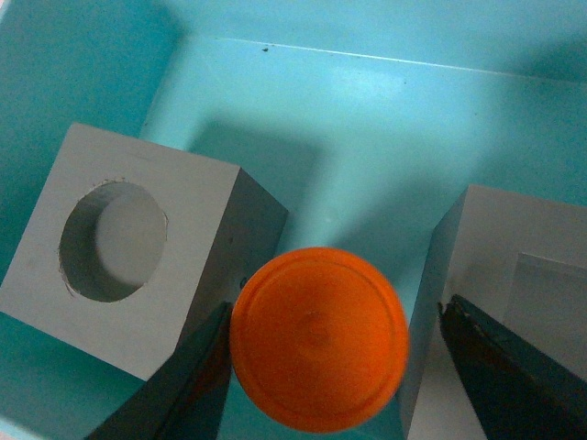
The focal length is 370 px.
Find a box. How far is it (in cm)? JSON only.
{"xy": [148, 234], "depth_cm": 16.2}
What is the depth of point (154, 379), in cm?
7.1
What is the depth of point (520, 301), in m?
0.127
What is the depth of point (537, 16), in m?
0.178
